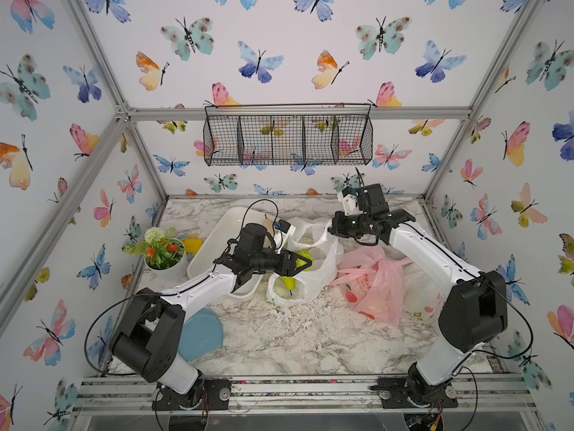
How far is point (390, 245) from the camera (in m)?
0.628
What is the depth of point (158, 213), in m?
1.239
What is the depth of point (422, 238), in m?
0.567
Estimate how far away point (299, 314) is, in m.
0.899
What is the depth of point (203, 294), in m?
0.532
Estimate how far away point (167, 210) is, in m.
1.188
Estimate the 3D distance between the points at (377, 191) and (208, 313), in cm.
62.7
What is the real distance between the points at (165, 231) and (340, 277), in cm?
58.4
